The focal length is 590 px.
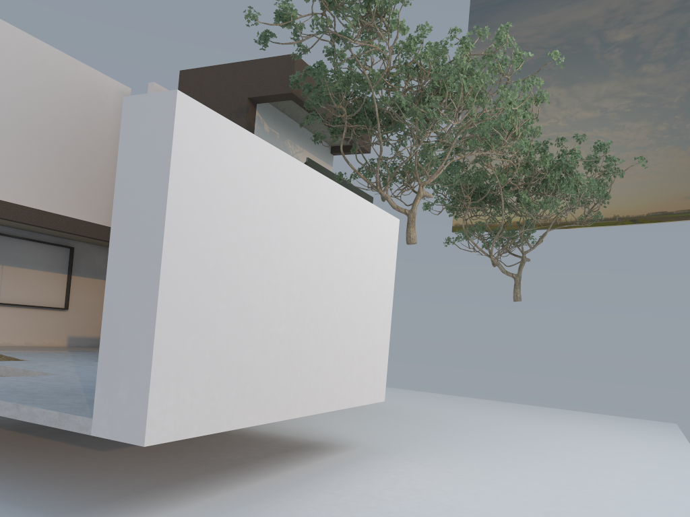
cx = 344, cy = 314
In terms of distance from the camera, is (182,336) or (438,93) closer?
(182,336)

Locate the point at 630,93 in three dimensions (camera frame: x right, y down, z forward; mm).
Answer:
(8933, -6917, 18622)

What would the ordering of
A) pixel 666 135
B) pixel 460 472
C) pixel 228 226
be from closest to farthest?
pixel 228 226
pixel 460 472
pixel 666 135

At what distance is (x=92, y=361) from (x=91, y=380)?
2389mm

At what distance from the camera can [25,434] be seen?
686 cm

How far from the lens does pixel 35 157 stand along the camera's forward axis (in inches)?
445

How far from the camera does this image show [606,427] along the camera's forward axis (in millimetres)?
11953

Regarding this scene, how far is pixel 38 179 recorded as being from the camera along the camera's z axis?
449 inches

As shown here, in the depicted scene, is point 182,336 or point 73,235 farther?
point 73,235

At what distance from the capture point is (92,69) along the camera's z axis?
1235 cm

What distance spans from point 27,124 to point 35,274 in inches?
111

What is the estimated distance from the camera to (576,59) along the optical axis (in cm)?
1989

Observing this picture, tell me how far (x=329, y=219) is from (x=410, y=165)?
15.3 feet

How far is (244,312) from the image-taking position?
15.6 ft

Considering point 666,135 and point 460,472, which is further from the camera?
point 666,135

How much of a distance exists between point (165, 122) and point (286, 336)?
2150 mm

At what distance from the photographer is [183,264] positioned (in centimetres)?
409

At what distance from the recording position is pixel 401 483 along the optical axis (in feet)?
19.8

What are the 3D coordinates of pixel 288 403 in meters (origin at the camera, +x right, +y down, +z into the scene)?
(-0.52, 0.82, 5.48)

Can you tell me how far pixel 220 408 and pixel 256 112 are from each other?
333 inches

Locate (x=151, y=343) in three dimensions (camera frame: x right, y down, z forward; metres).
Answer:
(-1.27, 0.19, 3.90)

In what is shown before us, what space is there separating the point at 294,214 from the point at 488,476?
3.69 metres

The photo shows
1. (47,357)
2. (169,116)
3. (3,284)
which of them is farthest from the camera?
(3,284)
